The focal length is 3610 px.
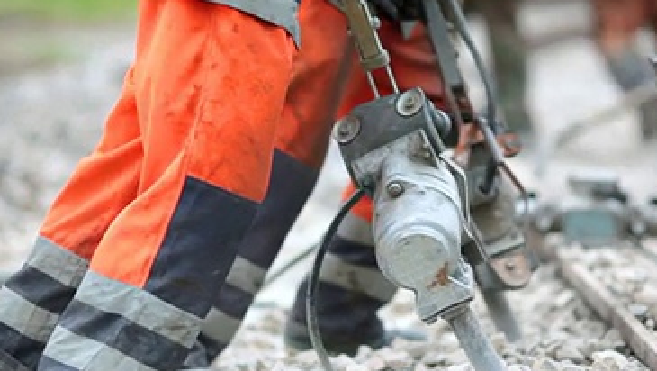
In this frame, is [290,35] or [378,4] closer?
[290,35]

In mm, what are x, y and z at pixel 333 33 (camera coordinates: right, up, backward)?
(13, 366, -8681)

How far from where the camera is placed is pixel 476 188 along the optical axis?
30.0 feet

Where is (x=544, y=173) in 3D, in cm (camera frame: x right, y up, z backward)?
(100, 5, -1666)

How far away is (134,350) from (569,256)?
13.7 ft

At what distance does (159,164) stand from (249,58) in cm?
30

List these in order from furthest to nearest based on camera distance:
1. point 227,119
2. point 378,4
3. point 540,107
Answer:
1. point 540,107
2. point 378,4
3. point 227,119

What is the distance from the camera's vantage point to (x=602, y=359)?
26.7 ft

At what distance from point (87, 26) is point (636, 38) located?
50.4 feet

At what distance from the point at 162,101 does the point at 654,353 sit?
144cm

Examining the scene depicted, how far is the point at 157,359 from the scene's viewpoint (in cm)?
730

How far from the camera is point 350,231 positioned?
9609 millimetres

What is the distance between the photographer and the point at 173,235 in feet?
23.5

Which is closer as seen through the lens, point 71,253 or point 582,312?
point 71,253

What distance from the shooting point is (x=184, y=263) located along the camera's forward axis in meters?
7.19

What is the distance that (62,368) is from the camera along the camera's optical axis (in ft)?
23.9

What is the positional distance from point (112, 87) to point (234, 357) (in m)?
13.5

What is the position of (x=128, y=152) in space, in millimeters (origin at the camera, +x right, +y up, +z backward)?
(-425, 71, -7677)

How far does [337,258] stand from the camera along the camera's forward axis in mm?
9656

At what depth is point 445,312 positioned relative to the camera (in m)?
7.54

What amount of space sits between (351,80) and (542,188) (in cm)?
673

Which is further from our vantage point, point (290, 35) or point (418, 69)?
point (418, 69)

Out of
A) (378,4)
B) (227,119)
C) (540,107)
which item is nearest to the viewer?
(227,119)
